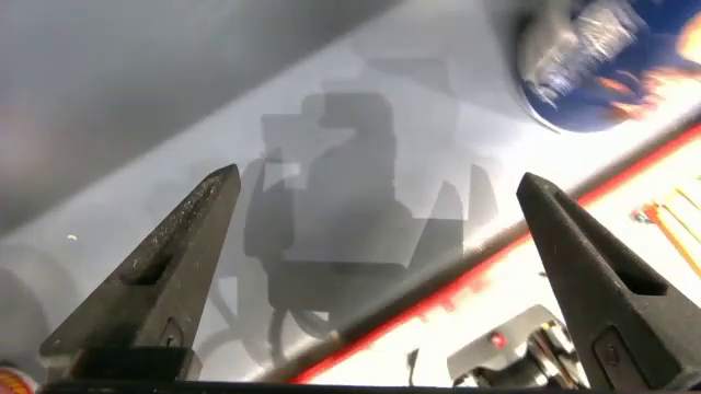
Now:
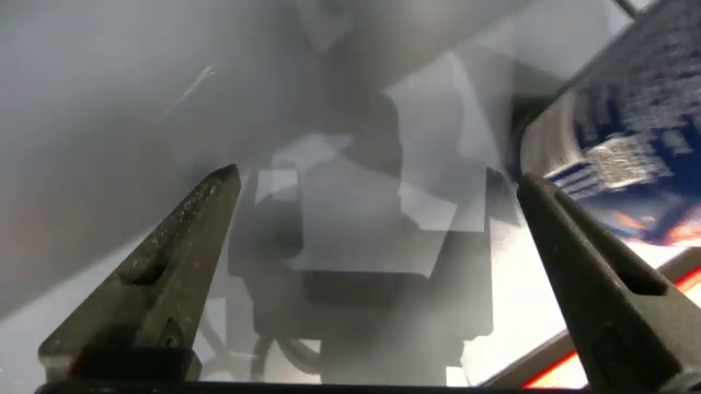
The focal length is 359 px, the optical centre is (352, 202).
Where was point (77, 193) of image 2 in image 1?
[132, 93]
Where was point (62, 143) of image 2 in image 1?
[118, 53]
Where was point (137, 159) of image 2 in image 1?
[184, 64]
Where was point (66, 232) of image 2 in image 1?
[123, 126]
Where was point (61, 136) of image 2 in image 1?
[116, 46]
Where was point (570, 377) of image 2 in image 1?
hidden
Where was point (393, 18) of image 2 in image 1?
out of view
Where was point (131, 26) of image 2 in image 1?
out of view
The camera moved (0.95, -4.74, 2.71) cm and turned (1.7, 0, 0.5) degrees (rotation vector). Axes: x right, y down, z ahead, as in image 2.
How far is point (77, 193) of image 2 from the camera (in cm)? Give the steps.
In image 1: (132, 93)
Lens distortion: small
Corrected for the turn = (132, 93) rotated by (-1.7, 0, -0.5) degrees = (133, 106)
Disparity in y = 106 − 193 = -87 px
Pixels from centre = 106 − 202 = -96 px
Depth = (focal length × move down − pixels from centre × move ahead) / disparity = (359 × (-4.74) − (-96) × 2.71) / (-87) = (-1701.66 − (-260.16)) / (-87) = -1441.5 / (-87) = 16.6 cm
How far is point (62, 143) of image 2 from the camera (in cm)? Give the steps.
In image 1: (118, 53)
Lens distortion: small
Corrected for the turn = (118, 53) rotated by (-1.7, 0, -0.5) degrees = (119, 67)
Disparity in y = 67 − 143 = -76 px
Pixels from centre = 67 − 202 = -135 px
Depth = (focal length × move down − pixels from centre × move ahead) / disparity = (359 × (-4.74) − (-135) × 2.71) / (-76) = (-1701.66 − (-365.85)) / (-76) = -1335.81 / (-76) = 17.6 cm
